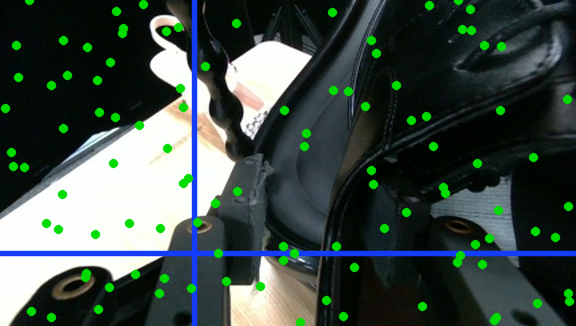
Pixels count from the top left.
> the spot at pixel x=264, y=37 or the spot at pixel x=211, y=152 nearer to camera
the spot at pixel x=211, y=152
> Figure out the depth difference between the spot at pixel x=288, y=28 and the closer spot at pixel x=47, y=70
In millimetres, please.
387 millimeters
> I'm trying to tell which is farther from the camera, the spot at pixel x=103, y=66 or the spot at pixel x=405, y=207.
the spot at pixel x=103, y=66
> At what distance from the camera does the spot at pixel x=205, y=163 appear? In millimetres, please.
347 millimeters
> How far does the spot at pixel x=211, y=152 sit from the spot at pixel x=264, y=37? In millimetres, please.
1099 millimeters
